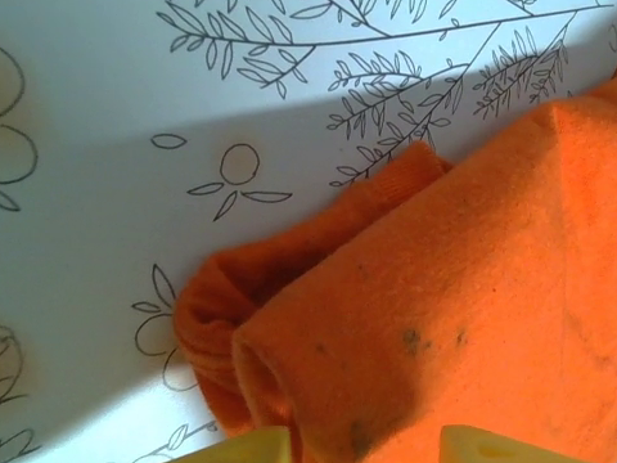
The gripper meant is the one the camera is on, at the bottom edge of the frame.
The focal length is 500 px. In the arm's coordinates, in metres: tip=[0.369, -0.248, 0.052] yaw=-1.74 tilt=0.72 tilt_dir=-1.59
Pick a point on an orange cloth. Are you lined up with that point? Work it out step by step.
Orange cloth: at (608, 232)
Where the gripper would land if lowered straight down: (362, 443)
Offset right in the image ≈ 0.122 m
Offset up in the image ≈ 0.015 m
Image right, in the arm's axes = (cos(yaw), sin(yaw)) = (cos(-1.74), sin(-1.74)) = (-0.168, -0.986)
Image up, in the arm's axes = (-sin(yaw), cos(yaw)) = (0.986, -0.168)
Move = offset right · image right + offset up · image up = 0.122 · (-0.168, -0.986) + 0.015 · (0.986, -0.168) = (-0.006, -0.123) m
Goal = tip + move = (0.369, -0.248) + (-0.006, -0.123) = (0.363, -0.371) m
Length of the move = √((-0.006)² + (-0.123)²) = 0.123 m
Lined up (within 0.02 m)? 0.123 ≥ 0.02, so no
